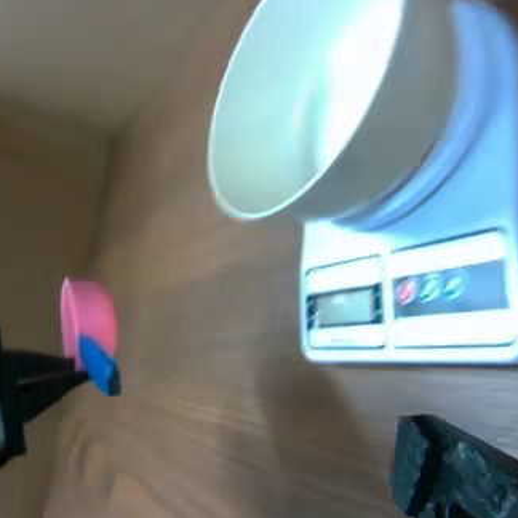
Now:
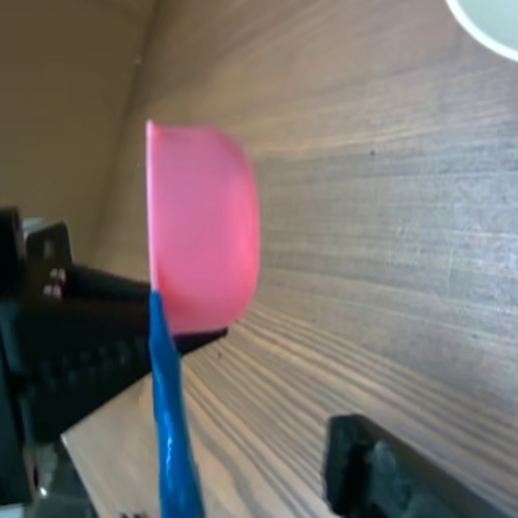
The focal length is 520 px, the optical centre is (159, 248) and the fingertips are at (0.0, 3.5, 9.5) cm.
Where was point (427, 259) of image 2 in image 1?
[268, 328]
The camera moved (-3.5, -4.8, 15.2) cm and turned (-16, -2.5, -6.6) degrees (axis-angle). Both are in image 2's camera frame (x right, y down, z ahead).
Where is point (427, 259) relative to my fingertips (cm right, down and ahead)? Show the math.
Same point in image 1: (268, 328)
Lens distortion: small
With the camera's turn undone = (268, 328) rotated by (16, 2.5, 6.6) degrees = (290, 196)
Shift in x = 290 - 427 = -137 px
Pixels from centre = 290 - 159 = 131 px
Depth = (focal length * move right - pixels from centre * move ahead) / shift = (520 * (-3.5) - 131 * 15.2) / (-137) = (-1820 - 1991.2) / (-137) = -3811.2 / (-137) = 27.8 cm
Right of the camera ≈ 14.5 cm
Down from the camera ≈ 0.6 cm
From the fingertips = (right, down, depth) - fingertips = (14.5, 0.6, 27.8) - (0.0, 3.5, 9.5) = (14.5, -2.9, 18.3) cm
Between the fingers? no
